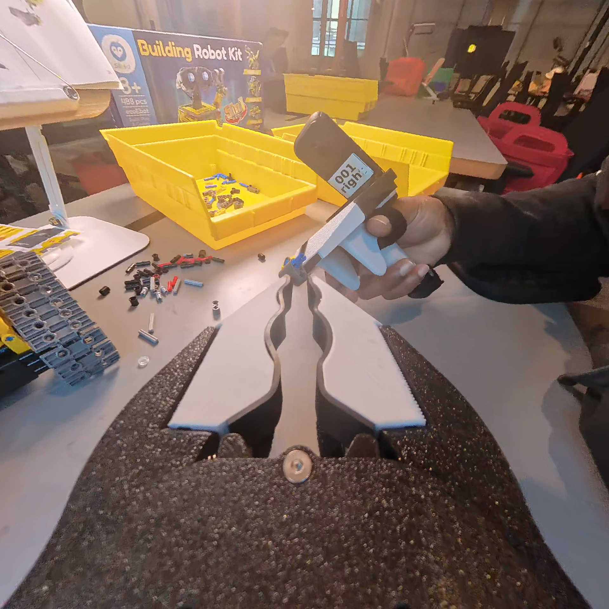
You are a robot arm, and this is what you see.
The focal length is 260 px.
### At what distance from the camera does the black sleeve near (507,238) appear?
27.2 cm

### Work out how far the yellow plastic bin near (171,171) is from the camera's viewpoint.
30.6 cm

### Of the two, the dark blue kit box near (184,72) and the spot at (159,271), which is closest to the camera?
the spot at (159,271)

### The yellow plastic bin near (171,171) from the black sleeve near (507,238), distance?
38.8 cm

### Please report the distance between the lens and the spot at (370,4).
372.7 cm

